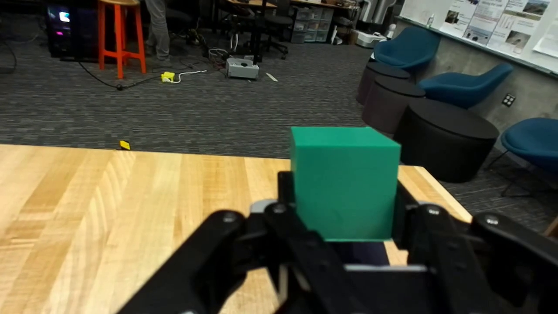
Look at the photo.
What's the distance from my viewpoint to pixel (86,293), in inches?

Approximately 9.1 inches.

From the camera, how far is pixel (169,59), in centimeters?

Approximately 325.4 centimeters.

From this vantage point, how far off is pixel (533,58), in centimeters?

Approximately 273.2 centimeters.

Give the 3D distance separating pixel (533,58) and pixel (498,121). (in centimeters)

Approximately 58.4 centimeters.

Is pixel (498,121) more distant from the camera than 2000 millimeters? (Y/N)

Y.

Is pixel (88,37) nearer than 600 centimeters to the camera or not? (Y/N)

Y.

